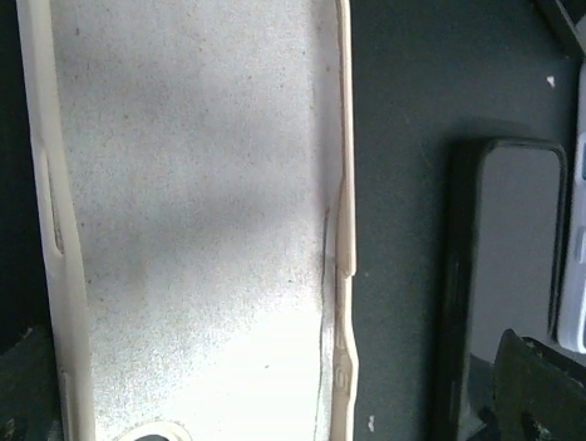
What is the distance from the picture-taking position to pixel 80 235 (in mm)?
95

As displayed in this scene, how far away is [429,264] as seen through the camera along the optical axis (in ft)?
0.583

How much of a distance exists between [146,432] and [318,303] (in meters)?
0.055

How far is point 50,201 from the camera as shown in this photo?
0.280ft

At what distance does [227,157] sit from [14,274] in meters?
0.050

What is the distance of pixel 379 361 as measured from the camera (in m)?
0.166

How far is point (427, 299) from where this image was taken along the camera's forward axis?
0.180m

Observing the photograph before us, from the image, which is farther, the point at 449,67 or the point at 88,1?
the point at 449,67

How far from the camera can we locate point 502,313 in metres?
0.196

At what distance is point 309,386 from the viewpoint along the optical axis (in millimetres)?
142

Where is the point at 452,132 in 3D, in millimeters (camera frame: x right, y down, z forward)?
(56, -31, 175)

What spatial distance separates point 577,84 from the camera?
23.7 centimetres

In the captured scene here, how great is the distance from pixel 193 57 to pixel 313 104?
0.036 m

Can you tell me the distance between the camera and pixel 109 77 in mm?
93

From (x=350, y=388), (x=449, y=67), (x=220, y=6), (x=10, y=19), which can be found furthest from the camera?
(x=449, y=67)

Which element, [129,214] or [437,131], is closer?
[129,214]

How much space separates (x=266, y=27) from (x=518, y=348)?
86mm

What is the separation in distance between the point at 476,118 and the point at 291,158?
0.305 feet

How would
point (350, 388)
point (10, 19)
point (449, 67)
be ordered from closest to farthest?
point (10, 19) < point (350, 388) < point (449, 67)

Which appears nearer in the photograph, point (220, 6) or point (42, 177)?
point (42, 177)

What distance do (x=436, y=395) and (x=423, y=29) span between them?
0.424 ft

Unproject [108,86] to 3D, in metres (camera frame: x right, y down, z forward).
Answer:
(-0.036, -0.026, 0.093)

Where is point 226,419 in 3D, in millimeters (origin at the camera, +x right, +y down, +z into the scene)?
(-17, 49, 124)
